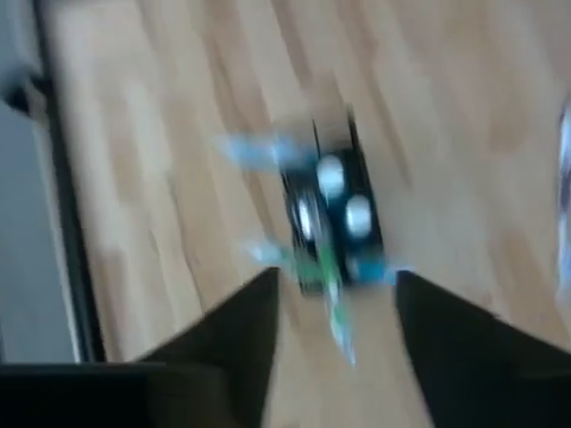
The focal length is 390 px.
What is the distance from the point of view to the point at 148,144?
55.8cm

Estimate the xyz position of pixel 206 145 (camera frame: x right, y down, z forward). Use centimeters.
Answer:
(-10.8, -9.4, 53.6)

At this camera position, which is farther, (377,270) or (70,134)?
(70,134)

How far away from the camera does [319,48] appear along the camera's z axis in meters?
0.52

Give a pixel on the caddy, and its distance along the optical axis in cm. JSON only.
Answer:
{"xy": [331, 224], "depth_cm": 36.1}

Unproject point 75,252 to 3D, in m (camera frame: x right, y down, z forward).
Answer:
(-0.273, 0.050, 0.511)

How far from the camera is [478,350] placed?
2.50 inches

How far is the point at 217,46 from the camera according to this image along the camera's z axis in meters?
0.56

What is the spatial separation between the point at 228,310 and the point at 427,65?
48.8cm

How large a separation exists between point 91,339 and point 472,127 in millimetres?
536

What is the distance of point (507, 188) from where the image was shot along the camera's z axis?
423 mm

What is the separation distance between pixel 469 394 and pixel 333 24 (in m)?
0.54

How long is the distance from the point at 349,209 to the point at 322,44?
10.96 inches

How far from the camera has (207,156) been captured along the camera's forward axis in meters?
0.53

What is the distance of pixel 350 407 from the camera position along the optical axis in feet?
1.40

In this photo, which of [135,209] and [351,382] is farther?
[135,209]

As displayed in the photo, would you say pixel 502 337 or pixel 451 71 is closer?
pixel 502 337

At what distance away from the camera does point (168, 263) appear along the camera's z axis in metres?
0.51
